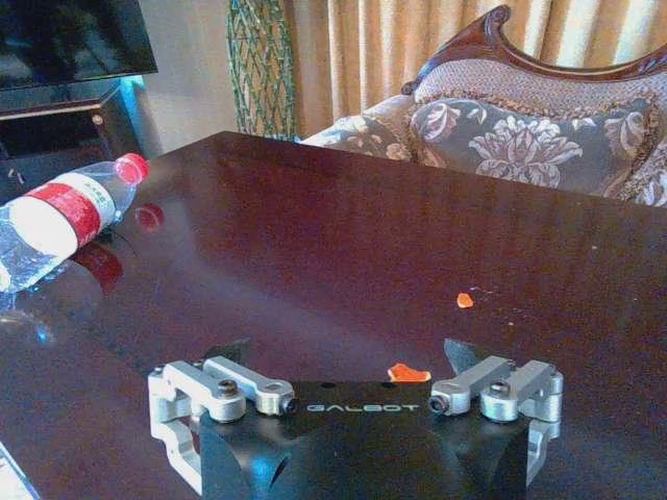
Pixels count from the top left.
Input: Work out how far the orange scrap located at [409, 372] is from the camera's viewpoint. Tell me briefly.
Output: Estimated at 0.239 meters.
Input: what depth is the spot at pixel [152, 250] at
Tell me briefly.
Output: About 0.381 meters from the camera.
Input: Need depth of the spot at pixel [83, 221] from the camera. Tell me briefly.
Output: Roughly 0.357 meters from the viewpoint.
Input: Identify the one closer to the camera: the spot at pixel [181, 17] or the tabletop located at [313, 240]. Tell me briefly.
Output: The tabletop located at [313, 240] is closer to the camera.
Input: Between the orange scrap located at [409, 372] and the spot at pixel [62, 107], how far is it? Tell me briefly.
Output: Roughly 2.105 meters.
Input: From this vantage point, how far off is the spot at pixel [526, 323]? Tell me briefly.
Output: Around 0.266 meters.
Input: the depth at the spot at pixel [215, 255]? Tell me briefly.
Output: Somewhere near 0.365 meters.
Input: What's the range from the camera to the spot at pixel [426, 24]? Tell me briefly.
Output: 1.985 meters or so.
